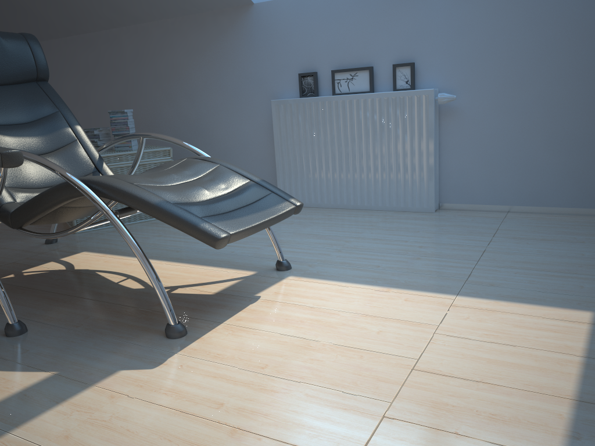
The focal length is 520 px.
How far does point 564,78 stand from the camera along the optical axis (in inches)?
117

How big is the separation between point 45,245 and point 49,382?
1.90 m

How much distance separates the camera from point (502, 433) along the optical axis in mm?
1188

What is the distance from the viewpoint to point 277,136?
384 centimetres

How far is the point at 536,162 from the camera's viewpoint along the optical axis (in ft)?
10.4

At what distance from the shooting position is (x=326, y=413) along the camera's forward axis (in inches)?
51.5

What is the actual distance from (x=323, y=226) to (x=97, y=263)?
1.34m

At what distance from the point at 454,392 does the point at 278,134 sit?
277 cm

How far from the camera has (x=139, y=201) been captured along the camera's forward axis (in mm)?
1824

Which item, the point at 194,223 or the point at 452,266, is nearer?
the point at 194,223

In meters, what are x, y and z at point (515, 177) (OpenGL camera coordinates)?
(1.37, 0.28, -3.23)

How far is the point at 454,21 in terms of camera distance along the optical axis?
3192 millimetres

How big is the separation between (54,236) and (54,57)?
11.6 ft

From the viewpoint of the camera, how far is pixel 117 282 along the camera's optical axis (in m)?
2.43

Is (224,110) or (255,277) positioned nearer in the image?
(255,277)

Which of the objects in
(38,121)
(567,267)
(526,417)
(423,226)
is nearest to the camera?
(526,417)

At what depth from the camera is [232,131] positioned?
417 centimetres

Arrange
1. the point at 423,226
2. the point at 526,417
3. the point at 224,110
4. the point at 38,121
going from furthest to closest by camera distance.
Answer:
the point at 224,110
the point at 423,226
the point at 38,121
the point at 526,417

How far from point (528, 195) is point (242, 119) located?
2177mm

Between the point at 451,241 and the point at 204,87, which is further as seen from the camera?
the point at 204,87

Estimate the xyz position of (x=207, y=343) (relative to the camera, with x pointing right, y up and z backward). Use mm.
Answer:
(-303, -407, -1740)

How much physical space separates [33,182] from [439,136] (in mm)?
2420

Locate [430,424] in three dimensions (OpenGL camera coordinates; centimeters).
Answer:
(32, -48, -124)
